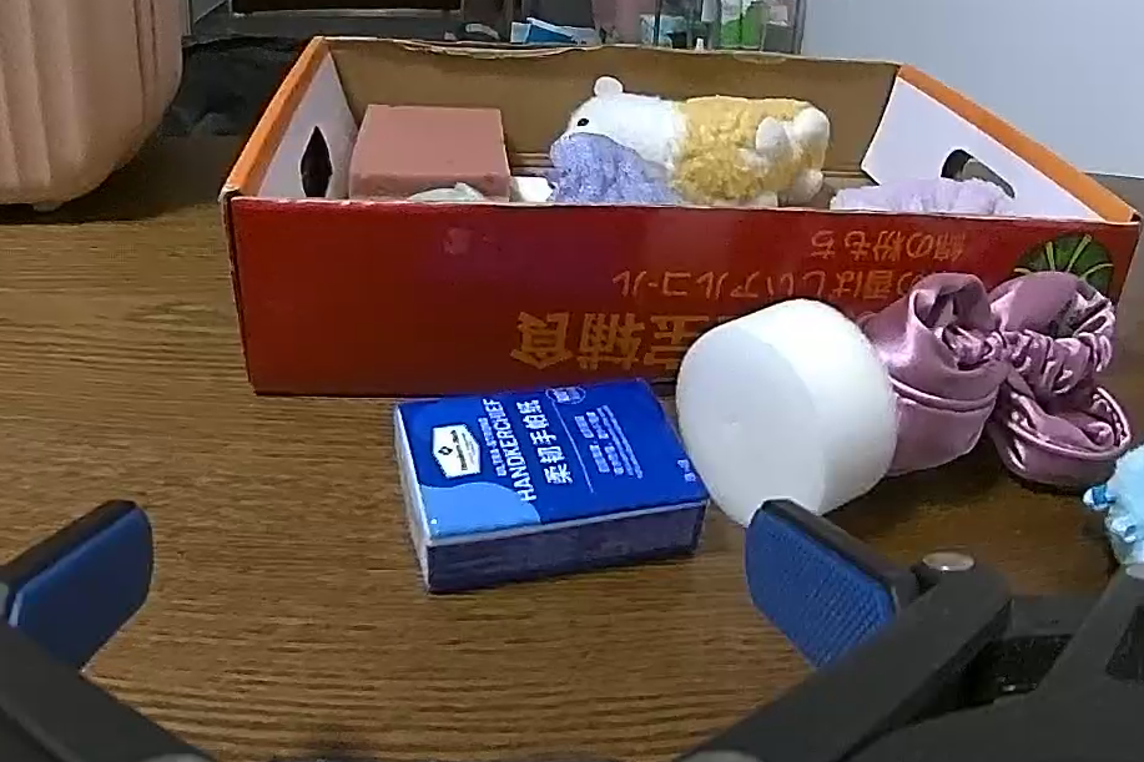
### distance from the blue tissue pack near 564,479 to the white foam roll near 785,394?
6.0 cm

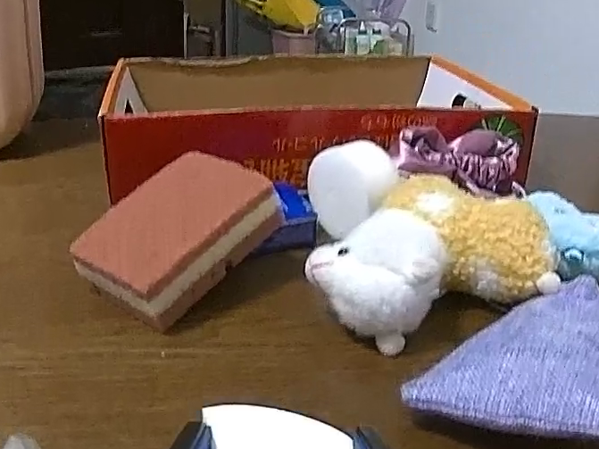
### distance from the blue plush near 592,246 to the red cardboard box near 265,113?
23.2 cm

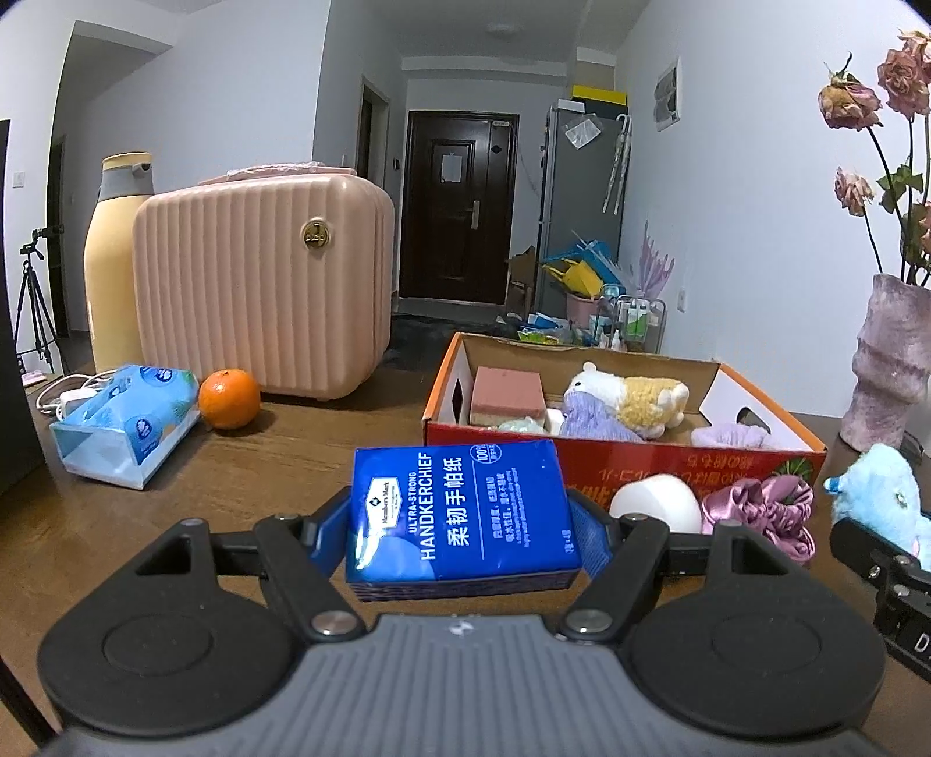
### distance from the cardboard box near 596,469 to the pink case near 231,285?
38.1 cm

